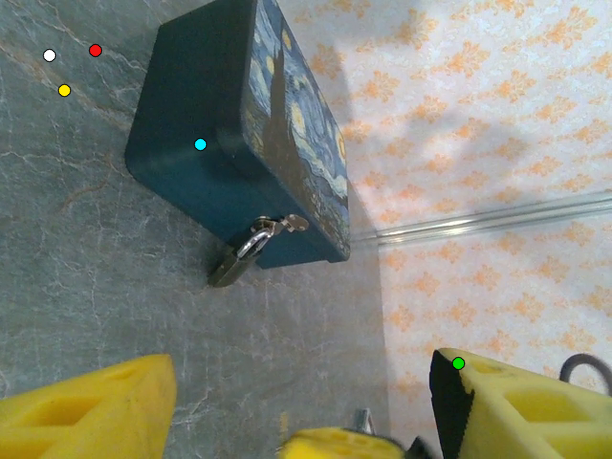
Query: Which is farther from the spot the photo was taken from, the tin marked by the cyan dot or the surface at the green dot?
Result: The tin marked by the cyan dot
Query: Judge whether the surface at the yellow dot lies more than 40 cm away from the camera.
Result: No
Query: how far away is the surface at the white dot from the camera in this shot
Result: ~17 cm
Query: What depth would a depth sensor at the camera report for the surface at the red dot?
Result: ~19 cm
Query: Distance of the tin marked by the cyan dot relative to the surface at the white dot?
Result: ~8 cm
